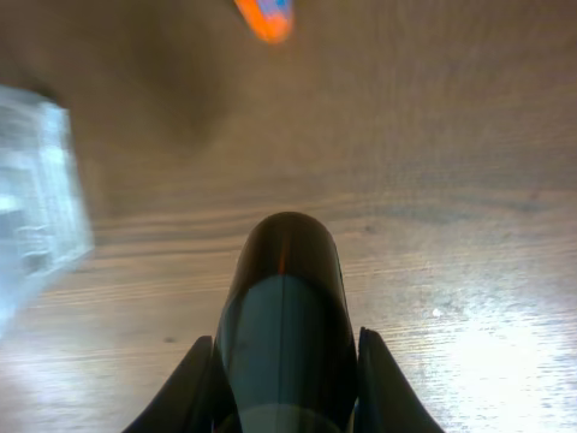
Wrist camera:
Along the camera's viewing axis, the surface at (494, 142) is 23.4 centimetres out.
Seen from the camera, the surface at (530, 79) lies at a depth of 22.6 centimetres.
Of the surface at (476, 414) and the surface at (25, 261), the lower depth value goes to the surface at (25, 261).
